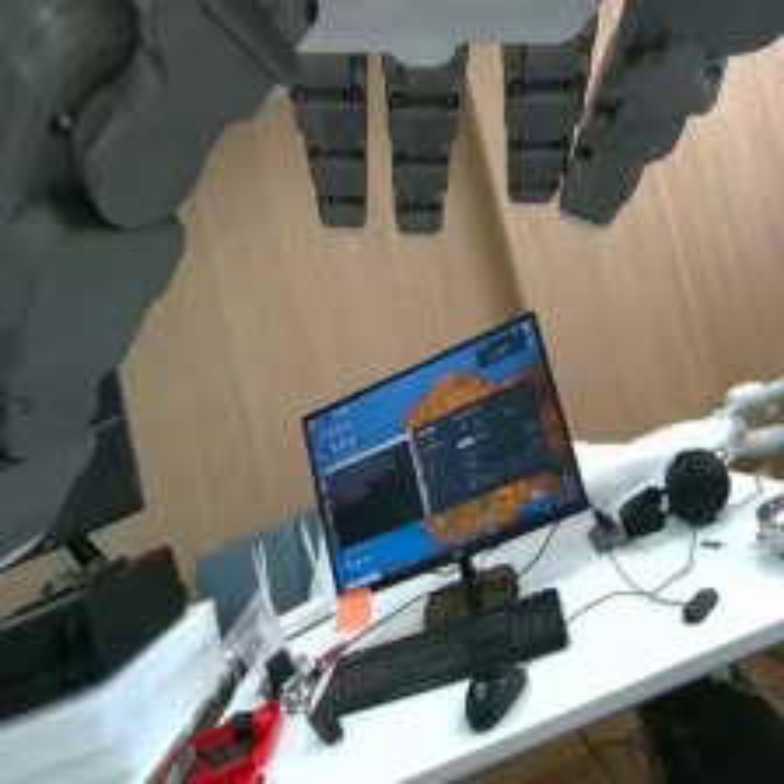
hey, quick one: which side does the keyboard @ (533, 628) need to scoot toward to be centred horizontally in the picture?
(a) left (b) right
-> (a) left
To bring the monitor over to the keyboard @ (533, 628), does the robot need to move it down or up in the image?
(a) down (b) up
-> (a) down
